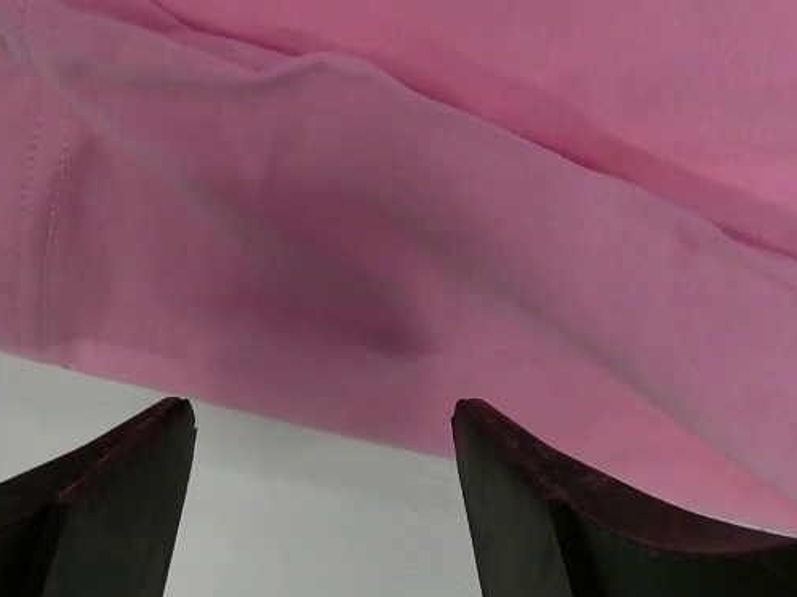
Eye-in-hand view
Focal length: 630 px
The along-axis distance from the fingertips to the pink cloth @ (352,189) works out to 3 cm.
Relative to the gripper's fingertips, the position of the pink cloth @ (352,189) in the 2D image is higher.
